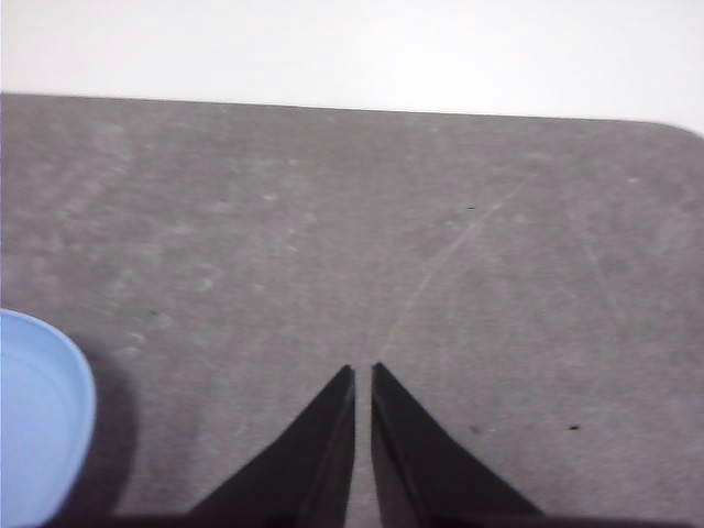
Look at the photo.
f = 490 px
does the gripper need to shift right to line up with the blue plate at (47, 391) no
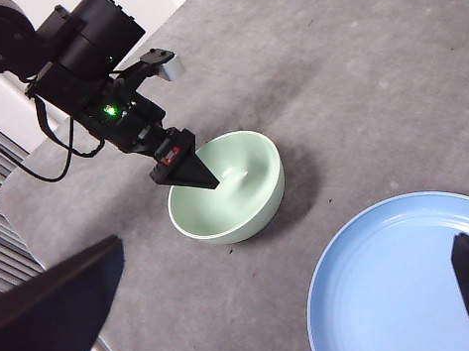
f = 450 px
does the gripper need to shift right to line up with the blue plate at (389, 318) yes
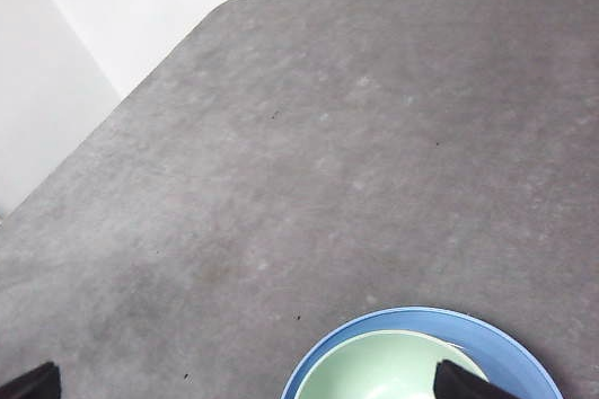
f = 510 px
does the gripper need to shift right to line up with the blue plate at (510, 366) yes
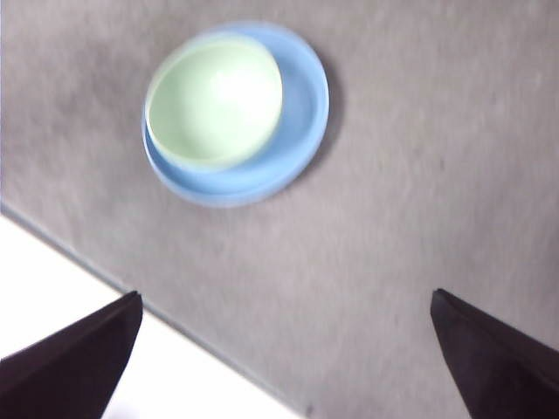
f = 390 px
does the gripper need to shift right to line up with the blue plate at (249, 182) no
